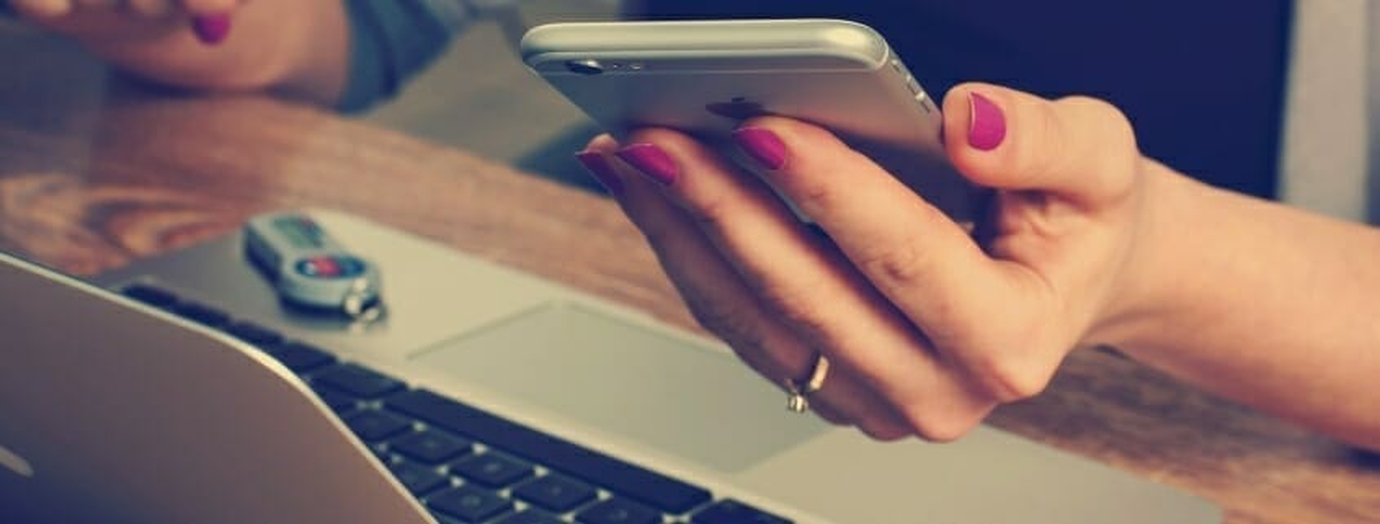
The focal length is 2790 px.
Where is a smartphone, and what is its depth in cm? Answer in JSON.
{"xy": [753, 85], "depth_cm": 48.3}
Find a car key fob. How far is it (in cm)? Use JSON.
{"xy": [312, 266], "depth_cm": 65.5}
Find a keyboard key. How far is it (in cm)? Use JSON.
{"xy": [552, 452], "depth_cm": 57.8}
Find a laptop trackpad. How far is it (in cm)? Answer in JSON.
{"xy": [629, 386], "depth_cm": 62.7}
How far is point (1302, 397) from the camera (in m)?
0.618
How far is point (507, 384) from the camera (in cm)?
62.2
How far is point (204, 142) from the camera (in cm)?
78.9
